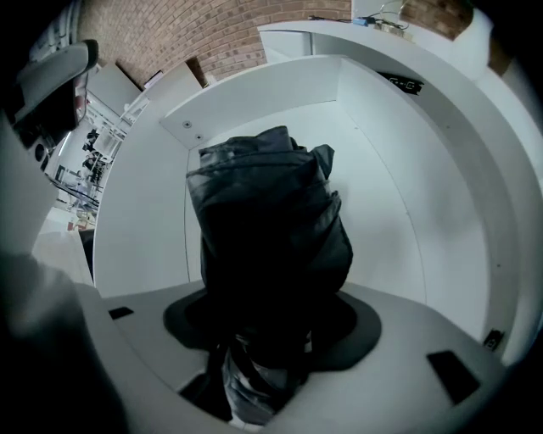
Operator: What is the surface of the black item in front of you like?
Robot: It is creased and wrinkled, with a slight sheen.
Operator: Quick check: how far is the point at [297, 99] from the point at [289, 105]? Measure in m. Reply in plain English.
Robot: Close to 0.016 m.
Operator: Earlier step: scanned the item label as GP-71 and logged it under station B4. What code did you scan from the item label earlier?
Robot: The scanned item label code was GP-71.
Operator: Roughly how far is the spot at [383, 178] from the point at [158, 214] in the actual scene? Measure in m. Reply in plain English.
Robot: Just about 0.275 m.
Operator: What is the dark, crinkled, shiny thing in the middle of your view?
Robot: Something like a black plastic bag
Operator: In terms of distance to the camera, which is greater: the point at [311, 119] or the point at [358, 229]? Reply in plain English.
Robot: The point at [311, 119] is the more distant one.
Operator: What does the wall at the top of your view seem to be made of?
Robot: It seems to be made of bricks.
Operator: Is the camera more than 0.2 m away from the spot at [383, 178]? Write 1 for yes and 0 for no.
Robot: 0
